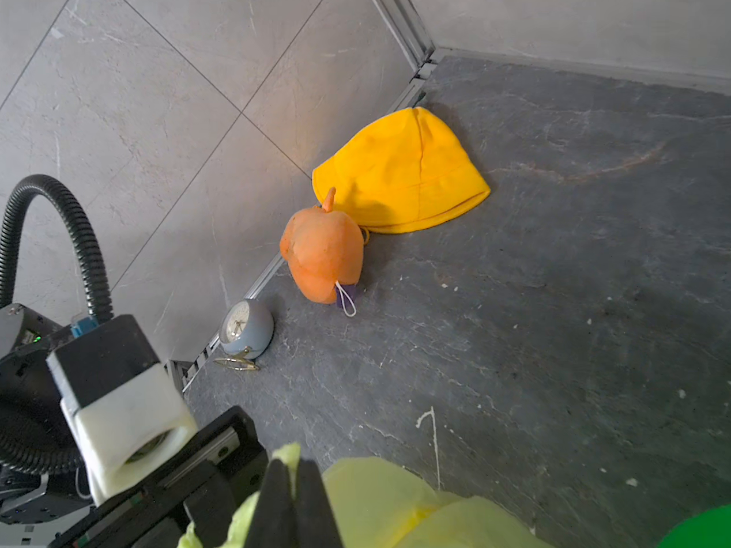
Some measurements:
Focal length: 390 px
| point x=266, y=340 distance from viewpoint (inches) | 22.4 |
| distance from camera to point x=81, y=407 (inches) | 4.3 |
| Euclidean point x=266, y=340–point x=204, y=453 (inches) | 15.4 |
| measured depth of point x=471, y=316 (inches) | 17.0 |
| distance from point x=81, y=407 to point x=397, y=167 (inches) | 19.2 |
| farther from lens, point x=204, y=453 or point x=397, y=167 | point x=397, y=167 |
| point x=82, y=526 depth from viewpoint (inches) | 6.0 |
